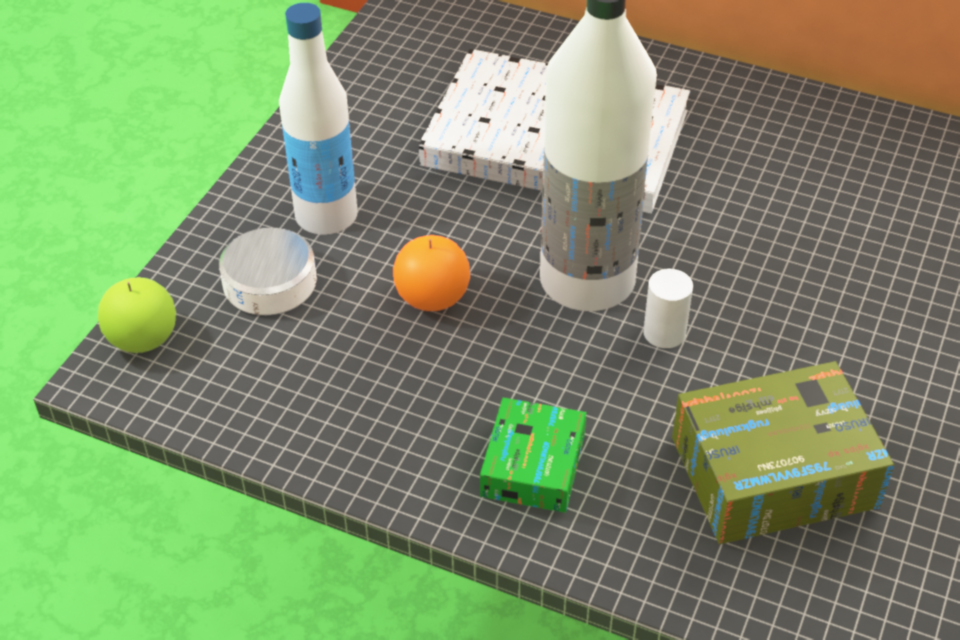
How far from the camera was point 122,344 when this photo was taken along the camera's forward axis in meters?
1.244

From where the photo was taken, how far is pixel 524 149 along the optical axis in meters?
1.415

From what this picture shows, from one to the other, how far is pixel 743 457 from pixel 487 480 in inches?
7.90

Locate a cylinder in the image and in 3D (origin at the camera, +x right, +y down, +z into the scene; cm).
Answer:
(667,308), at (16.0, -1.0, 123.6)

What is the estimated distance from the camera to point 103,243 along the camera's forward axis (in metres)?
2.242

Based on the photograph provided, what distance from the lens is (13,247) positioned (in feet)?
7.342

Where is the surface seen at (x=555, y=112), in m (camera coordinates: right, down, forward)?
(0.061, -0.166, 1.163)

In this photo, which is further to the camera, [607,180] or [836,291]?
[836,291]

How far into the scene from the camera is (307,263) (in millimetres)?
1299

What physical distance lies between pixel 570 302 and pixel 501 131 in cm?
22.4

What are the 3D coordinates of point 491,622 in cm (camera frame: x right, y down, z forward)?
(1.4, 37.2, 178.4)

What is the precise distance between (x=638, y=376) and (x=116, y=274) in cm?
117.4

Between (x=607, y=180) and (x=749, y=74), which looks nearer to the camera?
(x=607, y=180)

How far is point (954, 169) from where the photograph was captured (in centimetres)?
143.0

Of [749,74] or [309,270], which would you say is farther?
[749,74]

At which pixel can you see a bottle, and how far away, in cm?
(316, 129), 128.0 cm

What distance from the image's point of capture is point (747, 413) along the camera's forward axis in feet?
3.769

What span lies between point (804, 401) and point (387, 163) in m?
0.504

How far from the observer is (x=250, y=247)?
1.313 m
